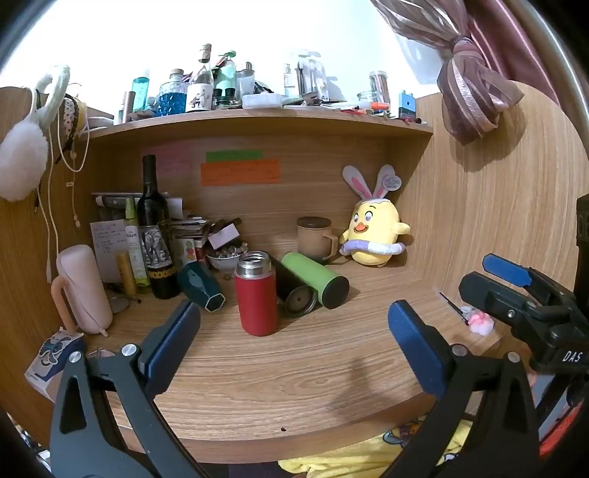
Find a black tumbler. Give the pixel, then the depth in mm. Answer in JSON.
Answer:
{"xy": [295, 294], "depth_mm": 371}

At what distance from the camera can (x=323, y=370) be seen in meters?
0.261

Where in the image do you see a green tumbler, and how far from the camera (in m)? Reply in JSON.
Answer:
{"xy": [317, 279], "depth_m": 0.403}

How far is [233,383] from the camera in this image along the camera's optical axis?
235mm

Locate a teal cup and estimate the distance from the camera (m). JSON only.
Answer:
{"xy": [201, 285], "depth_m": 0.375}

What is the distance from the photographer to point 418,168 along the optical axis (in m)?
0.473

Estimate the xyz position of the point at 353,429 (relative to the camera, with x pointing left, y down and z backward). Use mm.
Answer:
(-64, 203, -170)

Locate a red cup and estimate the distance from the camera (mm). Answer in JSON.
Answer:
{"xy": [257, 294], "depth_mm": 302}

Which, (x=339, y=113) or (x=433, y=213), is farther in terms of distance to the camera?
(x=433, y=213)

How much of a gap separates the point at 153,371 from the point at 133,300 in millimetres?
448

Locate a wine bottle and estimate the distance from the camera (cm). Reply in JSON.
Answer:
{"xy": [157, 235], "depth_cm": 37.0}

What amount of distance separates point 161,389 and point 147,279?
17.49 inches

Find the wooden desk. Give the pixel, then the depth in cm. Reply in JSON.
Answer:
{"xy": [295, 386], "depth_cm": 23.5}

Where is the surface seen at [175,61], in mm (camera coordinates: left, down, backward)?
(329, -495, -419)

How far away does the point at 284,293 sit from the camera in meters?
0.371

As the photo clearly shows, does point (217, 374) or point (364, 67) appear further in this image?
point (364, 67)

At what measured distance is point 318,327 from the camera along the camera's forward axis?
352 millimetres

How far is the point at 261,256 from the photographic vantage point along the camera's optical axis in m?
0.322

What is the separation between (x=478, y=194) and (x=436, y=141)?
16.1 cm

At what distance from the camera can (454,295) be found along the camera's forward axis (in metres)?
0.384

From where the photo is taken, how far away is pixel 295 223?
24.71 inches

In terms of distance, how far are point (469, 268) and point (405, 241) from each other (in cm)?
22.9

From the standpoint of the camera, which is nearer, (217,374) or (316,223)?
(217,374)
